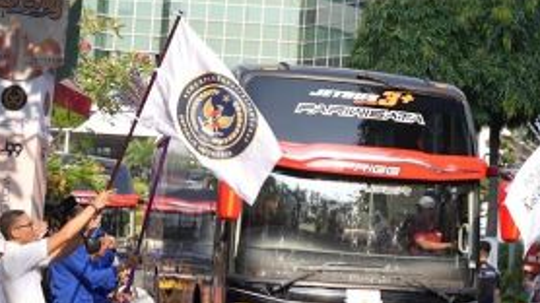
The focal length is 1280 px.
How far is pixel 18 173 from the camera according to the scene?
10.0 metres

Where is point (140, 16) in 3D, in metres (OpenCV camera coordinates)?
(-7.53, -7.89, 76.51)

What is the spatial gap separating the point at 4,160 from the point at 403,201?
14.8ft

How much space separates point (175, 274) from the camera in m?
17.7

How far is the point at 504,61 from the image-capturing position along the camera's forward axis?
2924 centimetres

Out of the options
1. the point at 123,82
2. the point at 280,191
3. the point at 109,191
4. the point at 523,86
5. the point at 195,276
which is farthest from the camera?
the point at 123,82

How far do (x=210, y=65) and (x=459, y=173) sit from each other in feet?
15.0

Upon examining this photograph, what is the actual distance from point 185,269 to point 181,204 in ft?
4.16

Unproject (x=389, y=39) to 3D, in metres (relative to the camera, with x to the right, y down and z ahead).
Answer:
(2.78, -2.60, 29.94)

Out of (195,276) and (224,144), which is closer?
(224,144)

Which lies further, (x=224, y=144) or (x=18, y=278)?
(x=224, y=144)

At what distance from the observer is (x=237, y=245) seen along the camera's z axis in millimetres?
12593

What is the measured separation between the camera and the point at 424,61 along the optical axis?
29.2 metres

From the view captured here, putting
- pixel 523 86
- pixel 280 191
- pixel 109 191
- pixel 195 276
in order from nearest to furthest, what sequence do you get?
pixel 109 191, pixel 280 191, pixel 195 276, pixel 523 86

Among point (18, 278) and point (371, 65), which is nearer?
point (18, 278)

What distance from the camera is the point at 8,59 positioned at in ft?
32.5

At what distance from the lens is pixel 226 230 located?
41.9ft

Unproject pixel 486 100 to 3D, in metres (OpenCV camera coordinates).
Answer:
(4.95, -1.18, 29.20)

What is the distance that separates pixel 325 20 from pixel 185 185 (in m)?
58.7

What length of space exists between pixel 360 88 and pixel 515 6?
16.7 metres

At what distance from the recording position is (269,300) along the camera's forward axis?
12360 mm

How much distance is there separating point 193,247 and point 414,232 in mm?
3627

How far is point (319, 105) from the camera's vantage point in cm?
1309
